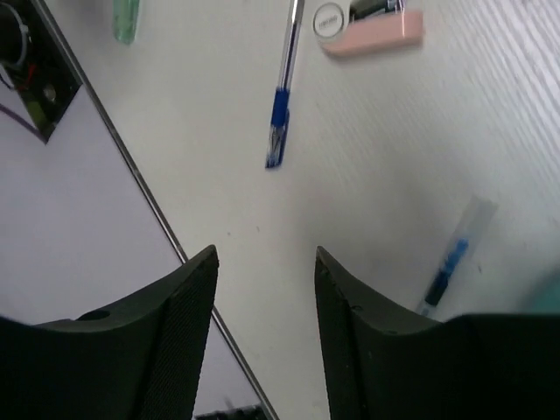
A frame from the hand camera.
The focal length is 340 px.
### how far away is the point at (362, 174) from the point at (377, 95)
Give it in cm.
5.6 cm.

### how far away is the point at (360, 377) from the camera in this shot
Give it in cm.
6.5 cm.

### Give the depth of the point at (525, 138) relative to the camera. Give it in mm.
203 mm.

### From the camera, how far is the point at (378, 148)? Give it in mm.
245 mm.

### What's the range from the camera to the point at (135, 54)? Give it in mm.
336 mm.

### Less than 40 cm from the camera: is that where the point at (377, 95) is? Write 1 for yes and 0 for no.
1

